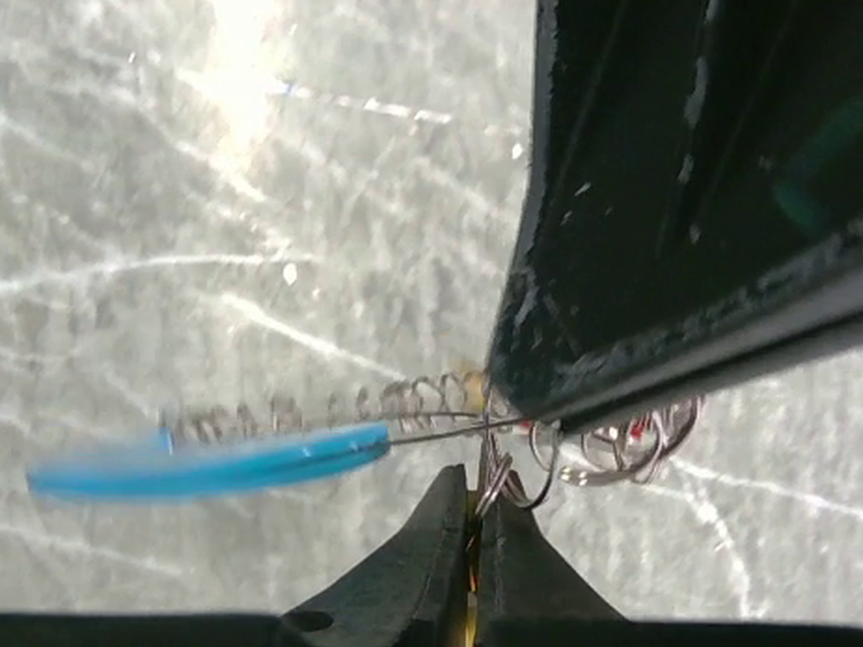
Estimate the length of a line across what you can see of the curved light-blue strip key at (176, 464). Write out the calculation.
Actual span ≈ 16.2 cm
Edge pixels: (28, 472), (387, 454)
Span in the image = √((387 - 28)² + (472 - 454)²) = 359 px
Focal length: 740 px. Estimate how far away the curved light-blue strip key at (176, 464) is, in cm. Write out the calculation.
Distance from the camera = focal length × actual span / span in the image = 740 × 16.2 / 359 = 33.4 cm
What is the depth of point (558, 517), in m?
0.46
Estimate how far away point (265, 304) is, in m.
0.35
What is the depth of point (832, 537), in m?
0.60
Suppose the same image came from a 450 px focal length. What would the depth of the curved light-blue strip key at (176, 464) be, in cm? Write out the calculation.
Distance from the camera = focal length × actual span / span in the image = 450 × 16.2 / 359 = 20.3 cm
